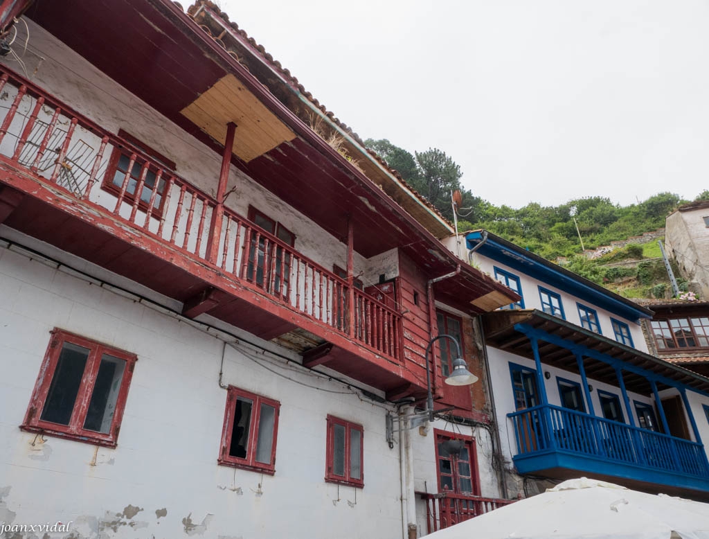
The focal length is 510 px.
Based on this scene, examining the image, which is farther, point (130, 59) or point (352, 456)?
point (352, 456)

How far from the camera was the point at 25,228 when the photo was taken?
5.61m

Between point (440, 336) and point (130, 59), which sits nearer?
point (130, 59)

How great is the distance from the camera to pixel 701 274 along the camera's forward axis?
35.6 m

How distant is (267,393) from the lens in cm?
789

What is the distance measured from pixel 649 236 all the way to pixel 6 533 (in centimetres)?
5451

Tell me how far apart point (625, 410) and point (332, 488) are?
12.3 meters

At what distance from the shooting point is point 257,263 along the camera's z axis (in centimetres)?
870

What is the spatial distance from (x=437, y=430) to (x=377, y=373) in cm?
337

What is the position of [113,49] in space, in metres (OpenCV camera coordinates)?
(-3.30, -3.01, 6.98)

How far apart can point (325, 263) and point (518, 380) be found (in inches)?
292

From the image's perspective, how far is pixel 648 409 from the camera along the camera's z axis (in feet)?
60.0

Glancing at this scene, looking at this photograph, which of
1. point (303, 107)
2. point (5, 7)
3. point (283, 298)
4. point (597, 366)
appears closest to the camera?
point (5, 7)

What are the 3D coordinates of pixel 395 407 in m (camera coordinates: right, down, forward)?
(0.82, 2.79, 10.29)

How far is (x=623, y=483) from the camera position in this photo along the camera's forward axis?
46.3 feet

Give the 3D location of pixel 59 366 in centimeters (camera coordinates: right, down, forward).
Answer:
(-326, 107, 563)

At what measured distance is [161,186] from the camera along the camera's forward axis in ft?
25.0

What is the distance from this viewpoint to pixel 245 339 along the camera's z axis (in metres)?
7.81

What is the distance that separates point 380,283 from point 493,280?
11.3 feet

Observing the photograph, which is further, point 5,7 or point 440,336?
point 440,336

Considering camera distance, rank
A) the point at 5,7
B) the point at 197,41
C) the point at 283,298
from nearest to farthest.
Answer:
the point at 5,7 < the point at 197,41 < the point at 283,298

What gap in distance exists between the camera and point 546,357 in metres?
15.4

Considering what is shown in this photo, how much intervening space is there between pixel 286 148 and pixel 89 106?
2.87m
